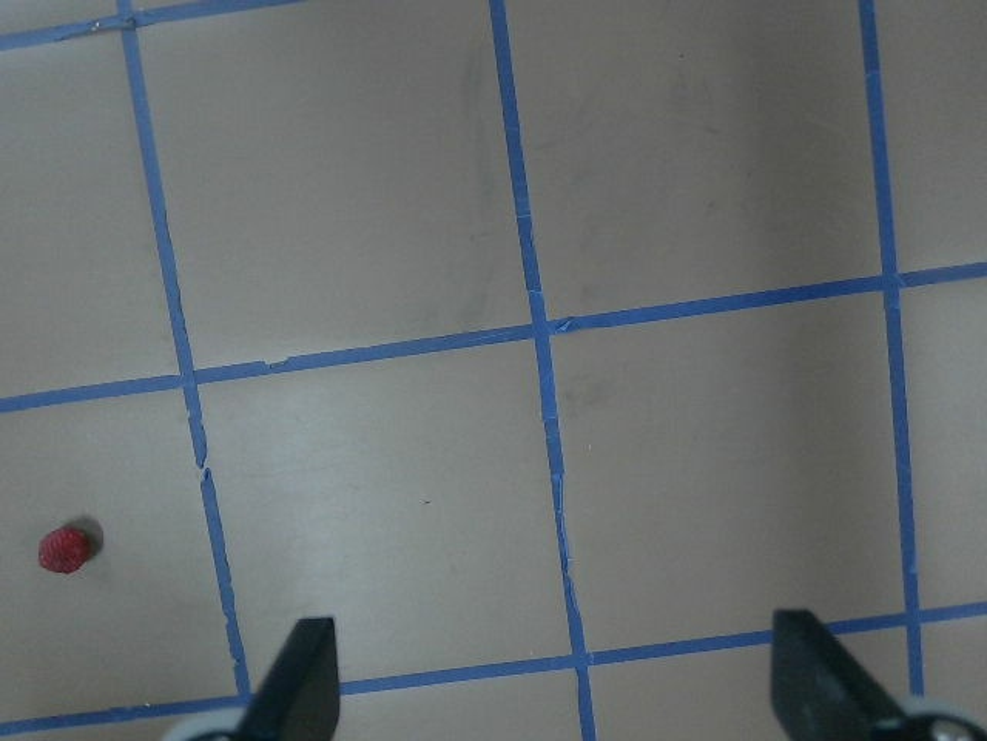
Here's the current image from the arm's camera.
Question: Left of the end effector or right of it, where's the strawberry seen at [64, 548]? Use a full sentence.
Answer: Measured against the claw, the strawberry seen at [64, 548] lies left.

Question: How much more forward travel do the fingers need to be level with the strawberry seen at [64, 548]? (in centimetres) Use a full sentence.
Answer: Depth-wise, along the approach, the strawberry seen at [64, 548] lies in front of the fingers by 30.9 centimetres.

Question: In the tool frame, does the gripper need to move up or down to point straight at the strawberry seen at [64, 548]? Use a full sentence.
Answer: For pointing at the strawberry seen at [64, 548], the required vertical shift in gripper coordinates is down.

